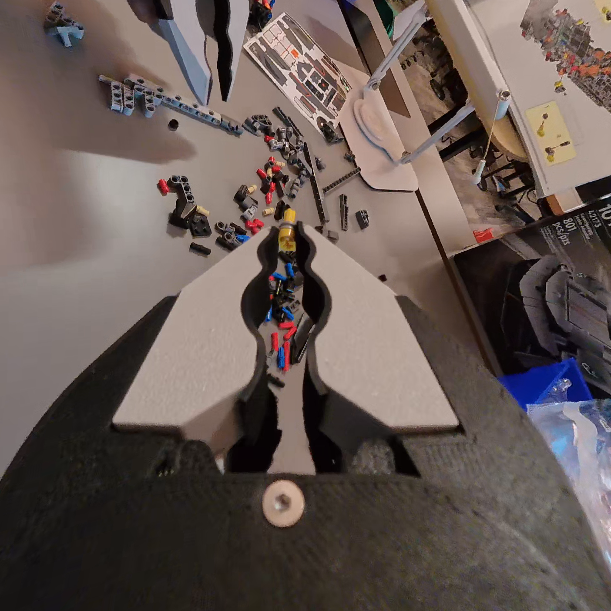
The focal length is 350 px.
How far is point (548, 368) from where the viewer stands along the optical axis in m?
0.482

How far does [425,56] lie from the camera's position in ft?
11.661

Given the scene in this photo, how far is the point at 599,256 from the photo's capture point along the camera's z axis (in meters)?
0.463

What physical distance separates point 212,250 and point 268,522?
0.812 ft

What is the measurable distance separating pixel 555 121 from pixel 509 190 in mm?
4283

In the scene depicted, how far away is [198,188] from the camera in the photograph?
282 millimetres

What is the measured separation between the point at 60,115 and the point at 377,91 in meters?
0.520

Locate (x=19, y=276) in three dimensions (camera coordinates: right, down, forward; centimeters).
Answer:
(-16.1, -1.8, 18.7)

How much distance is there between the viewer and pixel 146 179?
0.823 ft

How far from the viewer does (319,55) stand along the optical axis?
1.561ft

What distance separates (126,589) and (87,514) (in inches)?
0.45

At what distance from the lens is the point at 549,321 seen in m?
0.520

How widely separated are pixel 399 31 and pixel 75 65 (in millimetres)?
2031

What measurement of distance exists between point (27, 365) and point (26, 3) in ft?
0.855

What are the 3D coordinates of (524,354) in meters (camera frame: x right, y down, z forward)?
(0.321, 0.064, 0.554)

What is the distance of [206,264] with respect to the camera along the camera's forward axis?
27.1 cm

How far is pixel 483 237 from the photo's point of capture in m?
2.191

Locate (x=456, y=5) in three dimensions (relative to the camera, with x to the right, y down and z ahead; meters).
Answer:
(0.168, -0.337, 0.358)
